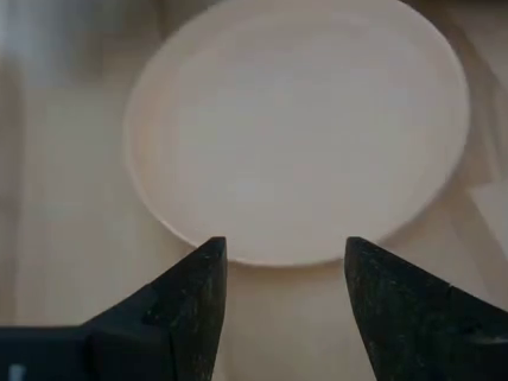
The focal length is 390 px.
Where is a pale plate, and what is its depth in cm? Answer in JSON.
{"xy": [298, 109], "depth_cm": 22.7}
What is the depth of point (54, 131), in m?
0.26
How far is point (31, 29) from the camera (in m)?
0.32
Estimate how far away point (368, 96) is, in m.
0.22
